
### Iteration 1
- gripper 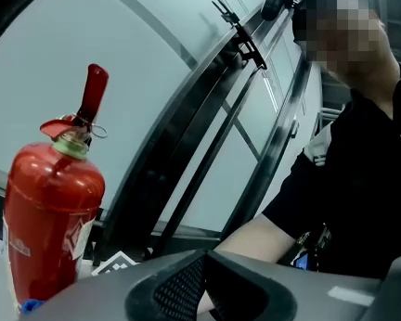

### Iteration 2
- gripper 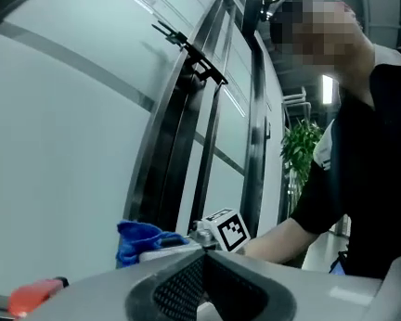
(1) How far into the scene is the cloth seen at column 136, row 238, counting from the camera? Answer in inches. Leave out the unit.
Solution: 7.1
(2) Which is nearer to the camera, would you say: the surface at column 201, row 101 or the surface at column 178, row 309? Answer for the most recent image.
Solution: surface at column 178, row 309
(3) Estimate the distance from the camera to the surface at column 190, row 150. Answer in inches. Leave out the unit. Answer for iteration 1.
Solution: 23.7
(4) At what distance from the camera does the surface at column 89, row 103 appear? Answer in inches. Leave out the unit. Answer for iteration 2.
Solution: 12.6
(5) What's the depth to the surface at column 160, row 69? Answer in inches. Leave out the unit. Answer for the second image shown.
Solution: 20.2
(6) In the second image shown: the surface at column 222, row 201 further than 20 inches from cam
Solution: yes
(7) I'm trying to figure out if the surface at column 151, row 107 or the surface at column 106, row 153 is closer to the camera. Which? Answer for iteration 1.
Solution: surface at column 106, row 153
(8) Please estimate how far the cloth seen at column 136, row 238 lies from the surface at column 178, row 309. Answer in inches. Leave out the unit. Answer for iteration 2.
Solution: 6.1
